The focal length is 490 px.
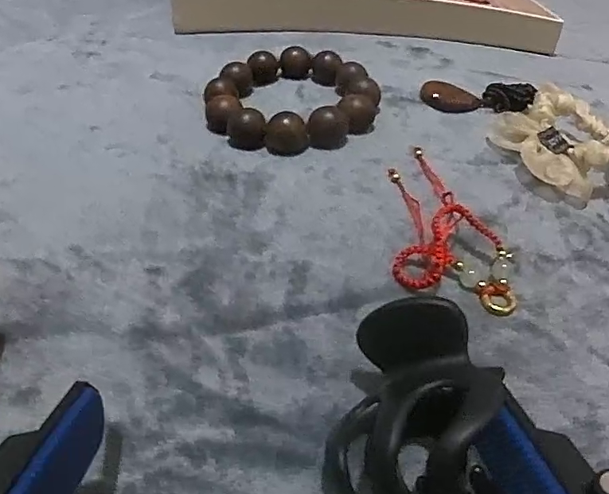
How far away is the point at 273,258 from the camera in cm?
17.5

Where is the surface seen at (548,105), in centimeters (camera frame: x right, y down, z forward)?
(13.2, -7.5, 23.2)

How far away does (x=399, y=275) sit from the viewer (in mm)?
170

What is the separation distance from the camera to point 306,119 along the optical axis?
0.245 meters

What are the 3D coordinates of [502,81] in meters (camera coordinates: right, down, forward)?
(0.137, -0.113, 0.305)

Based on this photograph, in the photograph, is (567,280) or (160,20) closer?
(567,280)

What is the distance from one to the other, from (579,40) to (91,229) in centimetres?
50.5

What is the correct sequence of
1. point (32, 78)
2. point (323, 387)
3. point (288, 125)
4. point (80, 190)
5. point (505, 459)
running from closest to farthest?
point (505, 459), point (323, 387), point (80, 190), point (288, 125), point (32, 78)

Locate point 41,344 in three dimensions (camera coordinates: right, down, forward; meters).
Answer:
(-0.086, 0.032, 0.142)

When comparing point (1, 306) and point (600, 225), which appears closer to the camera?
point (1, 306)

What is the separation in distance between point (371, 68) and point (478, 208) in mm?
141

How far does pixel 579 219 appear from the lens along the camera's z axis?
0.207 metres

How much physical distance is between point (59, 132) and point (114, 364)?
0.143m

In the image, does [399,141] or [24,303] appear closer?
[24,303]

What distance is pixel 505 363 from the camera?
5.93 inches

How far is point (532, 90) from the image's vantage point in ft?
0.883

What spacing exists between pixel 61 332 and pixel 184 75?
18.4 centimetres

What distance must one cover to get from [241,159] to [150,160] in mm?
42

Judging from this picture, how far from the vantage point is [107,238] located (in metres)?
0.176

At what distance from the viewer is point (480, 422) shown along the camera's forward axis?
0.099m

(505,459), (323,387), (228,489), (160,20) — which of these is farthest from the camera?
(160,20)

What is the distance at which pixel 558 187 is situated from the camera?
209 millimetres

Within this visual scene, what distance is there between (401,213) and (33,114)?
7.99 inches
